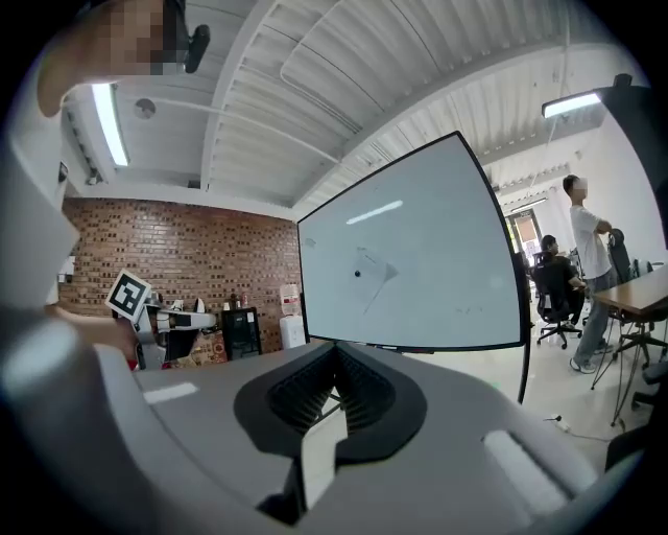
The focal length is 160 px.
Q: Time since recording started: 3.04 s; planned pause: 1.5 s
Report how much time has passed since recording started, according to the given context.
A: 3.04 s have passed since recording started.
Q: which is deeper the spot at column 316, row 269 or the spot at column 191, row 226
A: spot at column 191, row 226
Q: Tell me the distance from the camera to the paper located at column 374, row 274. Report lengths in metres.
A: 0.73
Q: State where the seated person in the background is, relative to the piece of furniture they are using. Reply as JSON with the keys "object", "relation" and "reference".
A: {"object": "seated person", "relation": "on", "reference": "black office chair"}
Q: depth from camera for the spot at column 373, row 322
Report lengths in metres.
A: 0.72
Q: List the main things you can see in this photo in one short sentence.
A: I can see a whiteboard, a brick wall, a black-and-white square marker, a black gripper, people, a desk and office chairs.
Q: Who's farther from the camera here, the spot at column 288, row 291 or the spot at column 231, row 259?
A: spot at column 288, row 291
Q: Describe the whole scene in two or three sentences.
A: This is a wide, fisheye view of a bright indoor workspace with a white ribbed ceiling and a brick wall on the left. A large whiteboard on a dark frame stands in the middle, behind the gripper in the foreground. On the right, one person stands near a desk while another sits nearby.
